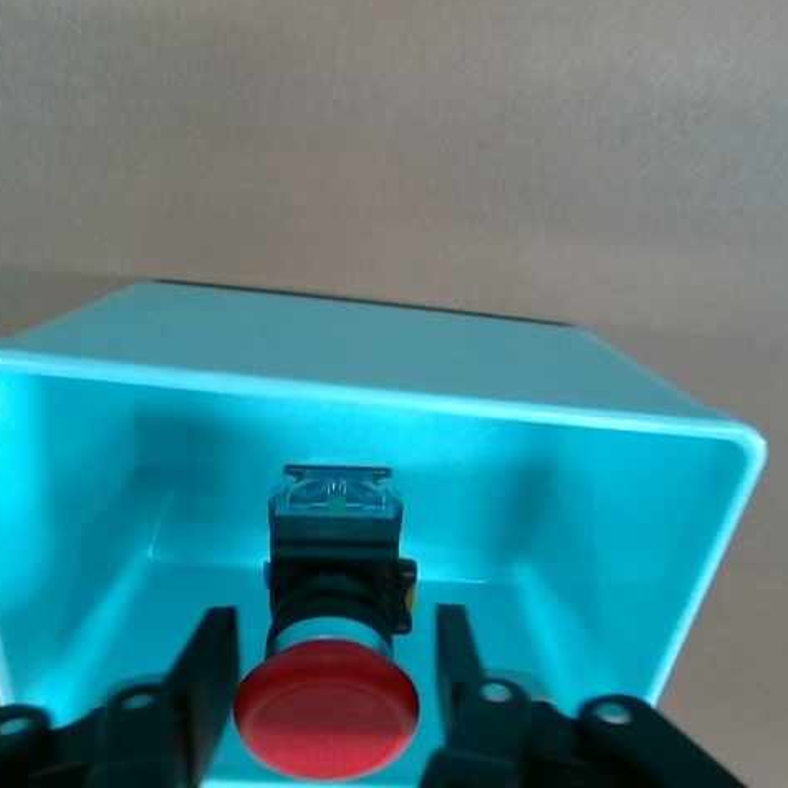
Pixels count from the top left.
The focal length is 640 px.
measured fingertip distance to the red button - 3.9 cm
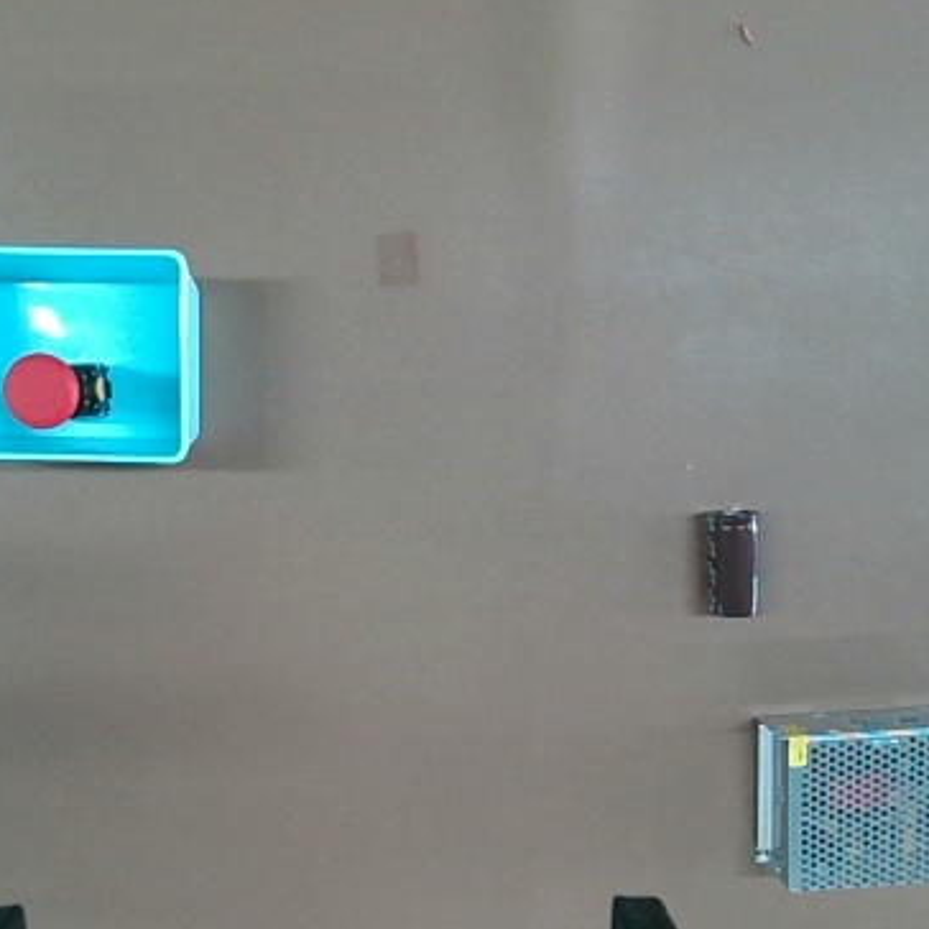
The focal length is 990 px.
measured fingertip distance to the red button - 40.5 cm
